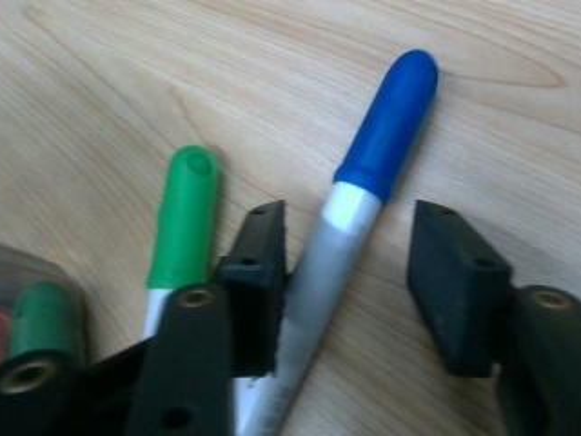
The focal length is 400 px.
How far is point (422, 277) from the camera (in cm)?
8.6
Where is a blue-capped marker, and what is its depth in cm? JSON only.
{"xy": [362, 193], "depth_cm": 10.9}
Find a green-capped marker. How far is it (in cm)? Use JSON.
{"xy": [180, 213], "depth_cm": 12.2}
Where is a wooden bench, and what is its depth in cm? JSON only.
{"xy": [563, 137], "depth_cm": 11.0}
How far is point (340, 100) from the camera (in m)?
0.133
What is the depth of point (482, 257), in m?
0.070
